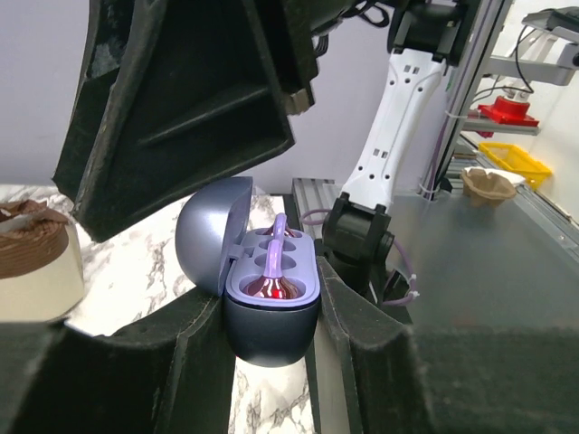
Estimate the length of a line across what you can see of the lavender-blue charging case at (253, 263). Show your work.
Physical size: about 5.4 cm
Edges: (205, 187), (306, 348)
Size in pixels = sqrt((306 - 205)^2 + (348 - 187)^2) = 190 px
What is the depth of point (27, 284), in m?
0.38
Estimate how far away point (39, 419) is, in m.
0.04
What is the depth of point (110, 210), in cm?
12.0
